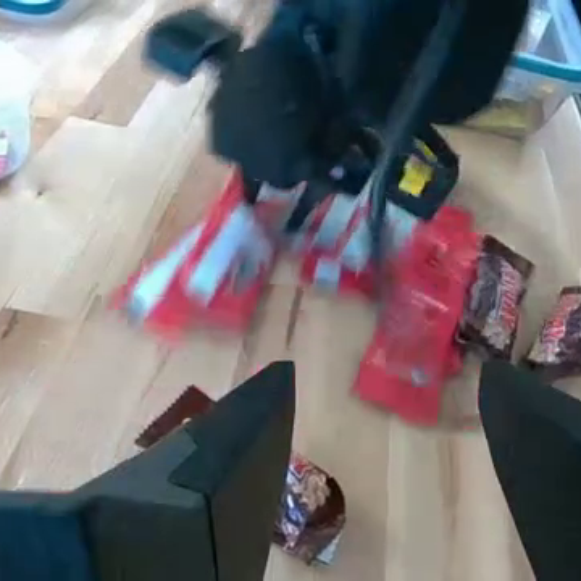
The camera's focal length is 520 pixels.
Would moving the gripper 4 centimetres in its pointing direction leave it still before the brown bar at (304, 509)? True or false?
true
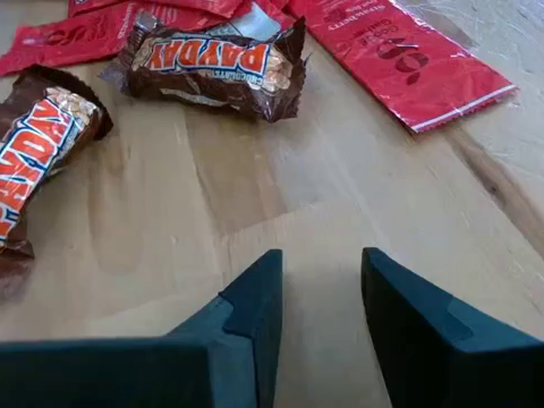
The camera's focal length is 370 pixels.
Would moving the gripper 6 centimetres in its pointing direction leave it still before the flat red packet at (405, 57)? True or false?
true
